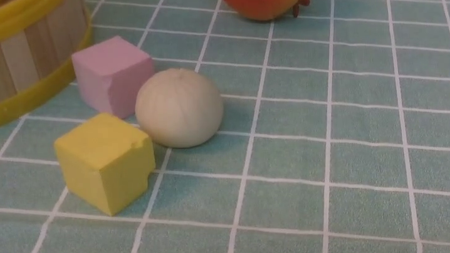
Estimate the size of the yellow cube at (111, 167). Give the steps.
Real size ≈ 4.9 cm
Edges: (84, 122), (132, 201)
Size in the image = √((132 - 84)² + (201 - 122)²) = 92 px
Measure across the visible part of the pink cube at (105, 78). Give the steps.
Real size ≈ 4.9 cm
Edges: (91, 107), (125, 40)
Size in the image = √((125 - 91)² + (107 - 40)²) = 75 px
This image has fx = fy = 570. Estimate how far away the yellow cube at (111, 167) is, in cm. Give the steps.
Distance = focal length · real size / size in the image = 570 · 4.9 / 92 = 30.4 cm
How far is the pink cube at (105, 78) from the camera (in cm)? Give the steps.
Distance = focal length · real size / size in the image = 570 · 4.9 / 75 = 37.2 cm
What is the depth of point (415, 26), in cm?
47.0
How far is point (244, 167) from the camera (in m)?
0.340
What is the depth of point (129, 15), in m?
0.470
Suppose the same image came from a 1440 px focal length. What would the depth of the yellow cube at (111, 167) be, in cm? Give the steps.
Distance = focal length · real size / size in the image = 1440 · 4.9 / 92 = 76.7 cm
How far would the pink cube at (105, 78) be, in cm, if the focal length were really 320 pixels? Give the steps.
Distance = focal length · real size / size in the image = 320 · 4.9 / 75 = 20.9 cm
